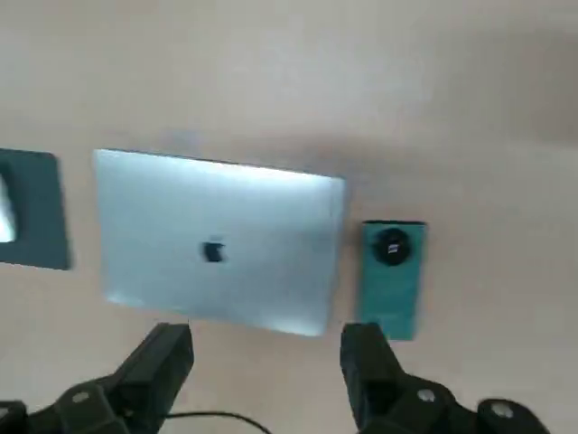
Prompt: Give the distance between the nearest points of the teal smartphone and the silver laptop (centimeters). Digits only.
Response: 2.4

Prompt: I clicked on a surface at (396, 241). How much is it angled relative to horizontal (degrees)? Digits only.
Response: 13

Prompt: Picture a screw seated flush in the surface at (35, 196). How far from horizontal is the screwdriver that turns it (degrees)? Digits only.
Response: 90

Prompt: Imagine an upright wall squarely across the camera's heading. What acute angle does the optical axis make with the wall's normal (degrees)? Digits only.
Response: 72

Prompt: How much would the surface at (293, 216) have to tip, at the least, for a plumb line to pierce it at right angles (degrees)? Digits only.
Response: 0

